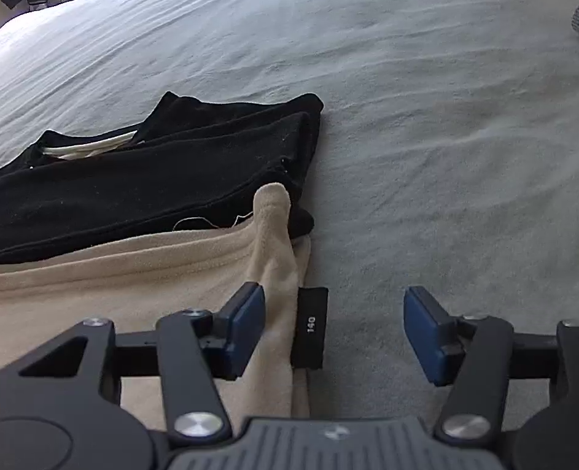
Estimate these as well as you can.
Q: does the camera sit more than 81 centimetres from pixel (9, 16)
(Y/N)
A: Y.
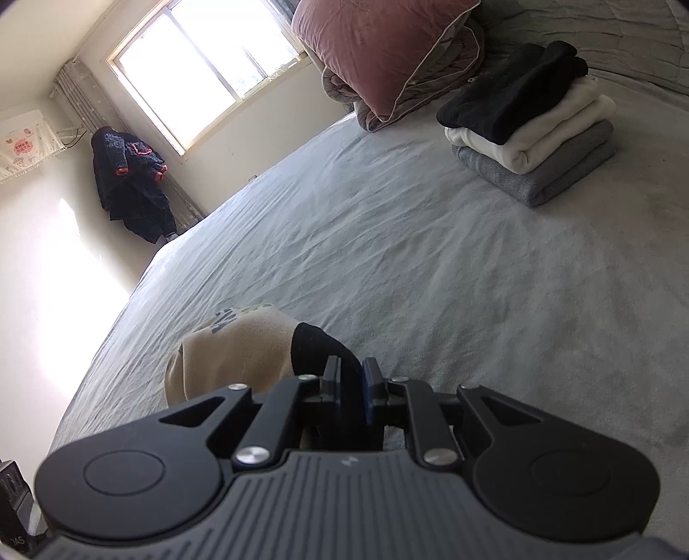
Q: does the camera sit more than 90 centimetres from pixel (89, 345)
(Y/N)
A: Y.
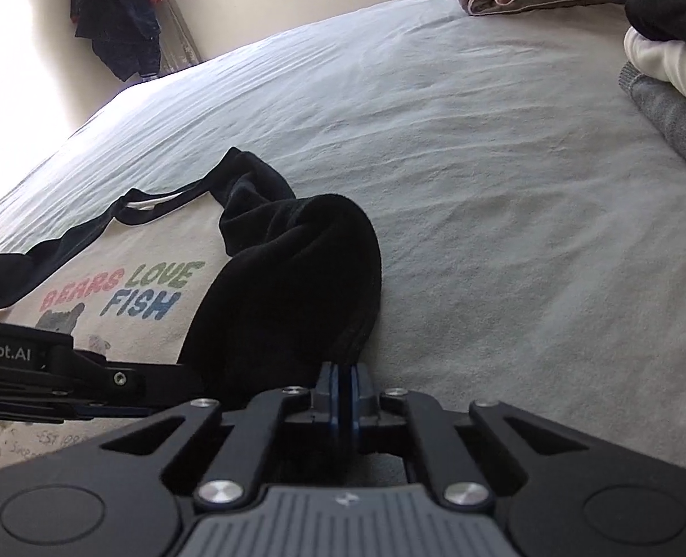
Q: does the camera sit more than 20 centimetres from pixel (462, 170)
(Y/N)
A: Y.
